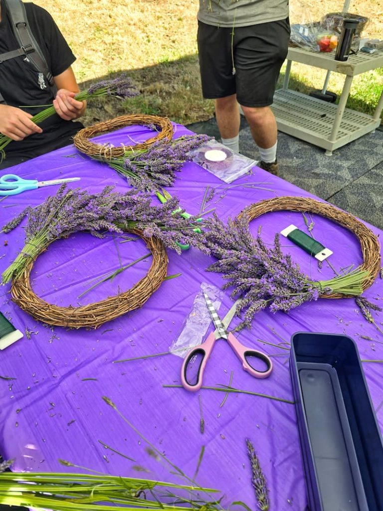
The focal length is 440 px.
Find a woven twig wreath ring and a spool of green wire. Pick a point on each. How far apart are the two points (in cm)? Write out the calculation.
Woven twig wreath ring: at (99, 307), depth ≈ 78.0 cm
Spool of green wire: at (306, 242), depth ≈ 88.7 cm
Difference in the image plane ≈ 41.2 cm
Depth difference = 88.7 - 78.0 = 10.7 cm
Straight-line distance = √(difference in the image plane² + depth difference²) = √(41.2² + 10.7²) = 42.6 cm
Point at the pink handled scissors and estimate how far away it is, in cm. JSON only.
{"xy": [208, 349], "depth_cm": 72.5}
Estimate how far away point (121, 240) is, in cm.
93.7
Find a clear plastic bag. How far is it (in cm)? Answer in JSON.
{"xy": [196, 321], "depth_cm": 77.7}
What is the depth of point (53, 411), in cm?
68.0
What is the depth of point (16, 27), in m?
1.279
